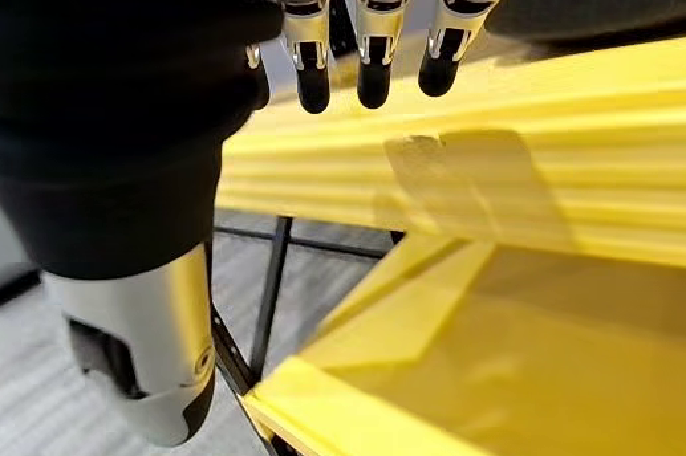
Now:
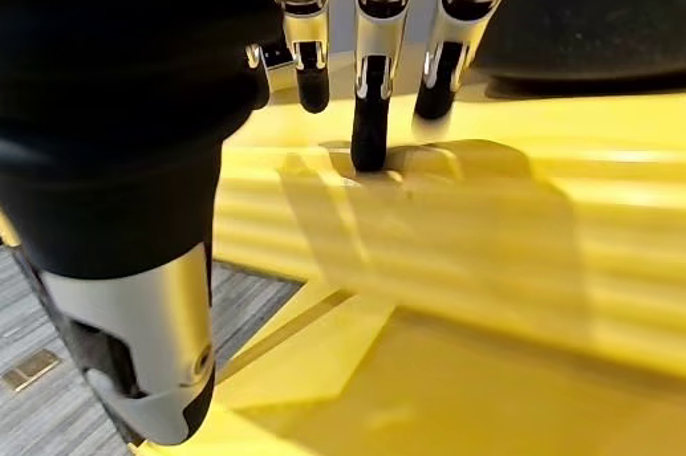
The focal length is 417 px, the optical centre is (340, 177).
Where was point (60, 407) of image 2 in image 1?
hidden
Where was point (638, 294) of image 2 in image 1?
[622, 207]
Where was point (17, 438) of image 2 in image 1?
hidden
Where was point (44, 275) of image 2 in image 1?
on the gripper
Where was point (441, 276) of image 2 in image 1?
[475, 209]
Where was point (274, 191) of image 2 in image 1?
[346, 155]
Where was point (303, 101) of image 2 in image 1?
on the gripper
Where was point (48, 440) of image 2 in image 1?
hidden
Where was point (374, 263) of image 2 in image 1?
[425, 205]
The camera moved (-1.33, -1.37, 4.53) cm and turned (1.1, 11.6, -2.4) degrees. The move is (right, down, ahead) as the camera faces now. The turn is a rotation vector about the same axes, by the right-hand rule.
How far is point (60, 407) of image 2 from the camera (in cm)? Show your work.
In image 1: hidden, so can't triangulate
Estimated depth ≈ 91.5 cm
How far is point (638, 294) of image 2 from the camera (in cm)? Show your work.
In image 1: (622, 207)
Lens distortion: small
Corrected for the turn = (622, 207) rotated by (-1.1, -11.6, 2.4) degrees = (511, 220)
Shift in x = 511 - 638 = -127 px
Pixels from centre = 511 - 340 = 171 px
Depth = (focal length * move right - pixels from centre * move ahead) / shift = (417 * (-1.33) - 171 * 4.53) / (-127) = (-554.61 - 774.63) / (-127) = -1329.24 / (-127) = 10.5 cm
